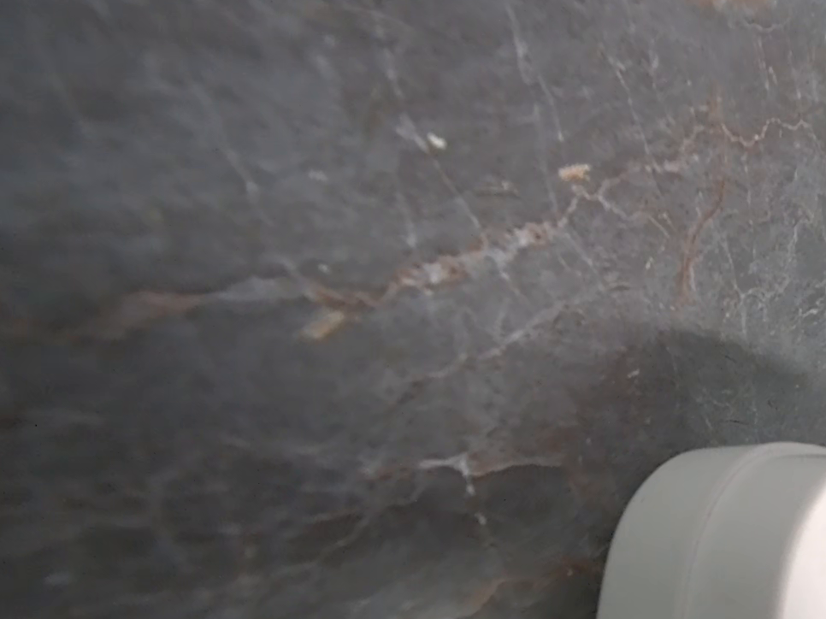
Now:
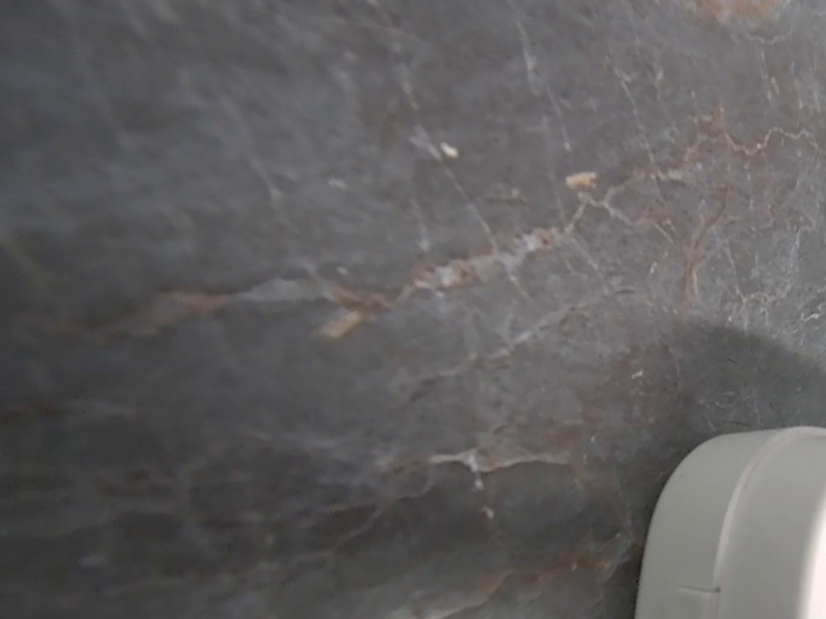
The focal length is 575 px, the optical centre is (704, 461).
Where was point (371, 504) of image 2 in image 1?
[357, 512]
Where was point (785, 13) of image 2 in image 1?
[783, 0]
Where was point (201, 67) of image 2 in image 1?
[169, 52]
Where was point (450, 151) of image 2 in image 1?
[437, 142]
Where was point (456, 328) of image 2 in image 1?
[444, 328]
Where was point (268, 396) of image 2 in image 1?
[246, 401]
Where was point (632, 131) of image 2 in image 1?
[627, 121]
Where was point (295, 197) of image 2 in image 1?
[272, 190]
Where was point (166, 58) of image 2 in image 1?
[130, 41]
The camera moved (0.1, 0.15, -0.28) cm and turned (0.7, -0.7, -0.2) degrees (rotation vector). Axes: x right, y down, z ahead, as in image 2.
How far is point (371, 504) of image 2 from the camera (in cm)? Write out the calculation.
In image 1: (357, 512)
Lens distortion: small
Corrected for the turn = (357, 512) rotated by (-0.7, 0.7, 0.2) degrees = (366, 517)
Disparity in y = 517 − 504 = 13 px
Pixels from centre = 517 − 461 = 56 px
Depth = (focal length × move down − pixels from centre × move ahead) ÷ disparity = (575 × 0.15 − 56 × (-0.28)) ÷ 13 = (86.25 − (-15.68)) ÷ 13 = 101.93 ÷ 13 = 7.8 cm
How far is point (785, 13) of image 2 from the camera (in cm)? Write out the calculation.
In image 1: (783, 0)
Lens distortion: small, but non-square pixels can throw off triangulation
Depth ≈ 14.9 cm
